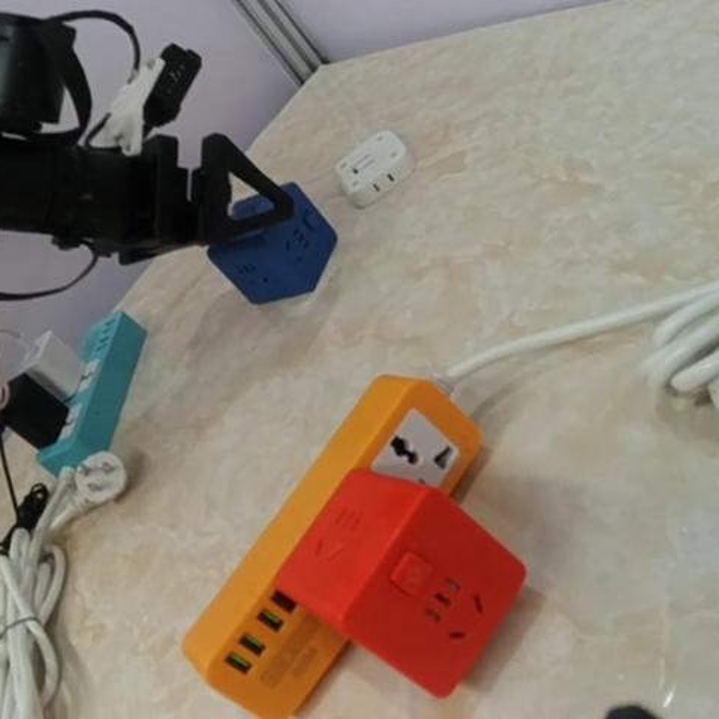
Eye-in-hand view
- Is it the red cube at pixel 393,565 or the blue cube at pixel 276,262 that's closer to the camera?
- Going with the red cube.
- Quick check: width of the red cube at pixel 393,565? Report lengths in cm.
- I'd estimate 7.9 centimeters.
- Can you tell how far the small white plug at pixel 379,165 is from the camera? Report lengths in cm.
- That's 55.7 centimeters.
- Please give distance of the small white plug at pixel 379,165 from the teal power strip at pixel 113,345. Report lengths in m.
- I get 0.260 meters.
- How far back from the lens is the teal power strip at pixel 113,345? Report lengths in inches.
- Somewhere near 24.8 inches.
